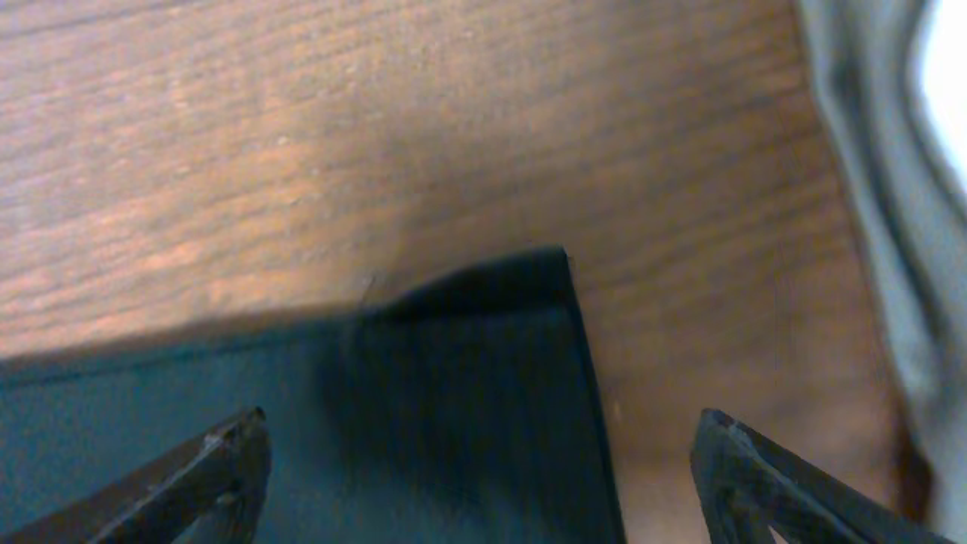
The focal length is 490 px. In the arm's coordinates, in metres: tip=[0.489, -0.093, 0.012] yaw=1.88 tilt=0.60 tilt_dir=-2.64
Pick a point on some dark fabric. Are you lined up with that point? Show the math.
Dark fabric: at (425, 395)
Spot straight below the gripper: (490, 432)
Gap right in the picture: about -0.015 m
Gap up in the picture: about 0.008 m
Picture right, in the arm's axes = (cos(yaw), sin(yaw)) = (cos(1.88), sin(1.88)) = (-0.304, 0.953)
Picture up, in the arm's axes = (-sin(yaw), cos(yaw)) = (-0.953, -0.304)
Move = gap right * picture right + gap up * picture up = -0.015 * (-0.304, 0.953) + 0.008 * (-0.953, -0.304) = (-0.003, -0.017) m
Goal = tip + move = (0.489, -0.093) + (-0.003, -0.017) = (0.486, -0.110) m
Distance to move = sqrt((-0.003)^2 + (-0.017)^2) = 0.017 m
Lined up (within 0.02 m)? 0.017 < 0.02, so yes
